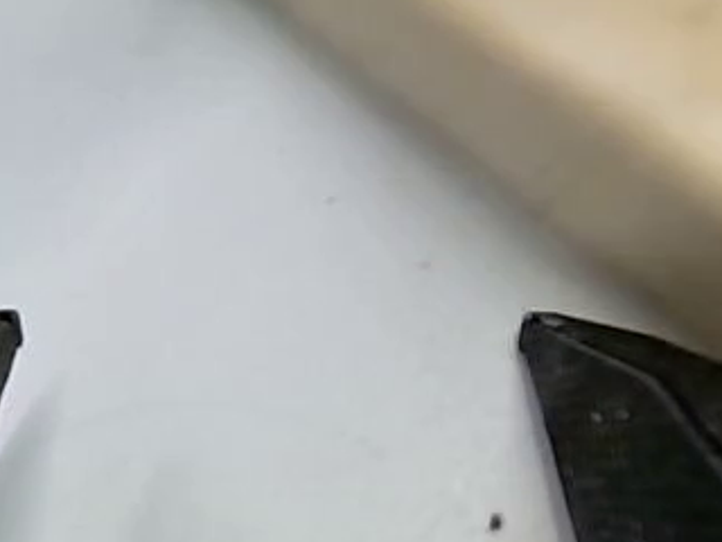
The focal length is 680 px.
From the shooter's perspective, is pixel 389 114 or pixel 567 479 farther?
pixel 389 114

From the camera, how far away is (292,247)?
120 millimetres

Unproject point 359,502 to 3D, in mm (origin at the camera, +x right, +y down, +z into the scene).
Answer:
(0, 33, 99)

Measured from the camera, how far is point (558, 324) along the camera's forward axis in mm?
93

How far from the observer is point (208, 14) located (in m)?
0.154

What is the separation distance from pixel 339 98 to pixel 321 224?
0.029 meters

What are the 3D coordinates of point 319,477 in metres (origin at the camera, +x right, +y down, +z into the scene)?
(-0.006, 0.030, 0.101)

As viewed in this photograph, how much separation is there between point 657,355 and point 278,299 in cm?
5.9

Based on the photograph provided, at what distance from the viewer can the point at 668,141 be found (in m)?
0.090

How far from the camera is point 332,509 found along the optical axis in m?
0.098

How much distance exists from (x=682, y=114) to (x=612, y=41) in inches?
0.57

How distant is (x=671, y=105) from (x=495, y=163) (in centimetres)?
3.1

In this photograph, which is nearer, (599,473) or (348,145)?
(599,473)

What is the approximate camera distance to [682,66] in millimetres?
94

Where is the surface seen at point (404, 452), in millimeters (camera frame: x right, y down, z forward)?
(6, 26, 101)

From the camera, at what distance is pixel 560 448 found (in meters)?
0.097

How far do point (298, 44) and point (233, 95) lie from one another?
0.060 ft

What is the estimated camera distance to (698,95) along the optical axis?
0.092 metres

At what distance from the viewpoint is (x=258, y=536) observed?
97 mm

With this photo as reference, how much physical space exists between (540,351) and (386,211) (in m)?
0.035
